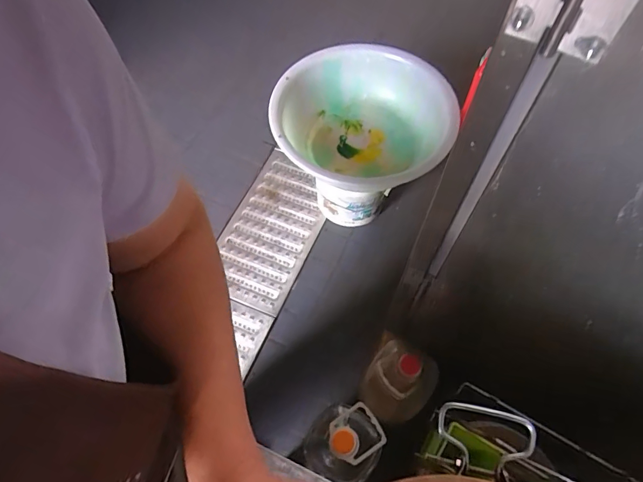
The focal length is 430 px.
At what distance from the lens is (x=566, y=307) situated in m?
0.657

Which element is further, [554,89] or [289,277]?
[289,277]

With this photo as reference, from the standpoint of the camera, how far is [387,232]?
1.503 metres

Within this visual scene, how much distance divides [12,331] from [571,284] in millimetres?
637

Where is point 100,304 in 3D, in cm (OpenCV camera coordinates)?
(-10.6, 3.0, 20.6)

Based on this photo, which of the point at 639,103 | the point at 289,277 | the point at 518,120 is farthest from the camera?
the point at 289,277

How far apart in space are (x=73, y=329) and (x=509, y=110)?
0.445m

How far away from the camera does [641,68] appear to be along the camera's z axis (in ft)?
1.159

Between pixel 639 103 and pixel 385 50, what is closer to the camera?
pixel 639 103

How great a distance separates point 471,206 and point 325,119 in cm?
80.4

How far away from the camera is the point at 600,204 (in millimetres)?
470

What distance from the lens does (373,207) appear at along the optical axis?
1.388 metres

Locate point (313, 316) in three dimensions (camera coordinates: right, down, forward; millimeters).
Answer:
(-25, 237, 1353)

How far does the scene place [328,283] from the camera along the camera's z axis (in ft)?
4.666

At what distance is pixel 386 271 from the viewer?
144.8 centimetres

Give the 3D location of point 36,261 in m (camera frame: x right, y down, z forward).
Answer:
(-0.114, 0.008, 0.172)

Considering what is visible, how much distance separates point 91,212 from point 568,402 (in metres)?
0.948

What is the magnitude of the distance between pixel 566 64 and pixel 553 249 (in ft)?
0.847

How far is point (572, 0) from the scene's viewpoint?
34.3 cm

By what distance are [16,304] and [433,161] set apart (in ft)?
3.364

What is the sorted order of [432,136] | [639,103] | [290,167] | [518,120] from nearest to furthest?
[639,103]
[518,120]
[432,136]
[290,167]

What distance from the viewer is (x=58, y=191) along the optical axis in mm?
175

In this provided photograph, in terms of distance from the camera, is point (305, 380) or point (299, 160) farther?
point (305, 380)
